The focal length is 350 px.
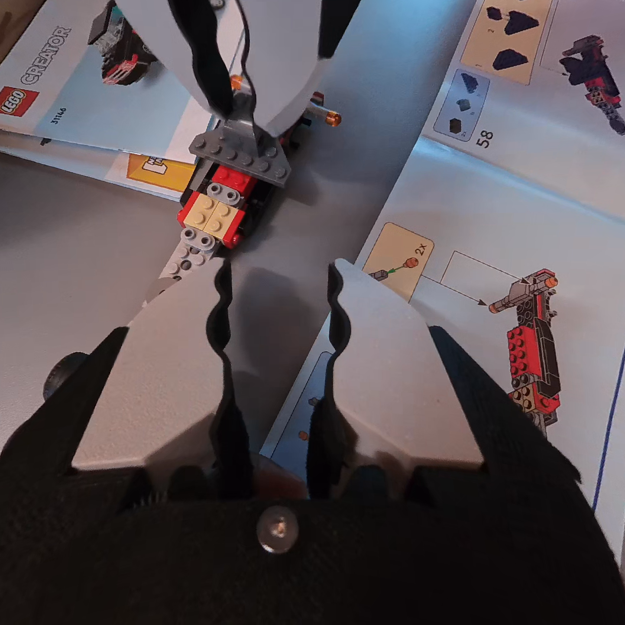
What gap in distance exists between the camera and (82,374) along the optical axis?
0.247ft

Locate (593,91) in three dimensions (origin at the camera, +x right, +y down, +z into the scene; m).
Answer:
(0.167, -0.134, 0.218)

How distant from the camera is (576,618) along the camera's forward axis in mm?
51

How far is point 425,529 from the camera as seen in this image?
0.174 feet

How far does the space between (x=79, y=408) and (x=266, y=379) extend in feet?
0.274

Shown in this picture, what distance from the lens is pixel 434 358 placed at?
87 mm

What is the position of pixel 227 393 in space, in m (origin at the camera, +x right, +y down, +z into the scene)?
(-0.019, 0.017, 0.074)

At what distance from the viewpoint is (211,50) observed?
4.42 inches

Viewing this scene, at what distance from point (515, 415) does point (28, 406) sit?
0.541ft

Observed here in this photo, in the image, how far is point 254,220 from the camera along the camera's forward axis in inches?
6.28

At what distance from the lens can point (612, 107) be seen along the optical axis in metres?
0.215

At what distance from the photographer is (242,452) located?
13.5cm

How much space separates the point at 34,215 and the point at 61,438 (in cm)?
14.6

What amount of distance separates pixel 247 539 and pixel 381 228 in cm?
15.0

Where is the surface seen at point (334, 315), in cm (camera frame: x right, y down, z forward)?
(0.5, 0.0, 10.6)

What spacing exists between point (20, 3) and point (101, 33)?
0.150 ft

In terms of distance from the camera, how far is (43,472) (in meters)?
0.058
